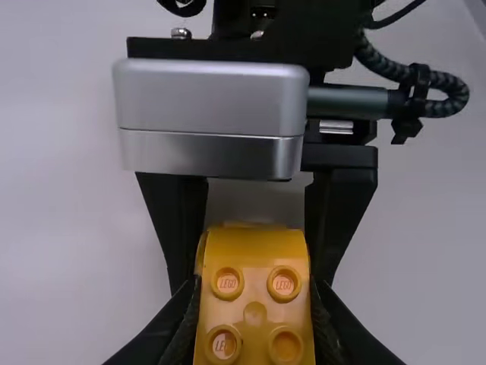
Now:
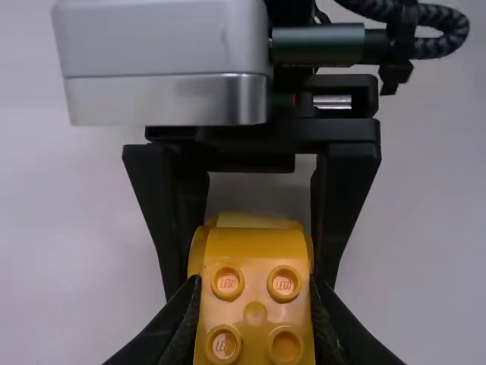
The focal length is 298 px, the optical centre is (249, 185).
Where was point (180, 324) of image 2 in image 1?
on the gripper
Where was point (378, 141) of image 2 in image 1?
[376, 167]
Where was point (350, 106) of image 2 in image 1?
[352, 132]
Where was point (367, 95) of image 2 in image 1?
[369, 125]
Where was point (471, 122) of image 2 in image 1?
[448, 135]
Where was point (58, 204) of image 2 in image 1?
[52, 204]
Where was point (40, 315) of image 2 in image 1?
[41, 317]
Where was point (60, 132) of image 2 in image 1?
[50, 127]
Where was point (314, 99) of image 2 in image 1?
[320, 125]
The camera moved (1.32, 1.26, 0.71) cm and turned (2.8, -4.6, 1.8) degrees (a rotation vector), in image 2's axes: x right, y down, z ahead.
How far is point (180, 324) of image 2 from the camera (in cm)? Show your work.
In image 1: it moves with the camera, so can't triangulate
Estimated depth: about 6.5 cm
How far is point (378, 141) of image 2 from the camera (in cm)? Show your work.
In image 1: (376, 167)
Lens distortion: small
With the camera's turn undone = (376, 167) rotated by (-2.8, 4.6, -1.8) degrees = (405, 177)
Shift in y = 177 - 141 = 36 px
Pixels from centre = 177 - 185 = -8 px
Depth = (focal length * move down - pixels from centre * move ahead) / shift = (298 * 1.26 - (-8) * 0.71) / 36 = (375.48 - (-5.68)) / 36 = 381.16 / 36 = 10.6 cm
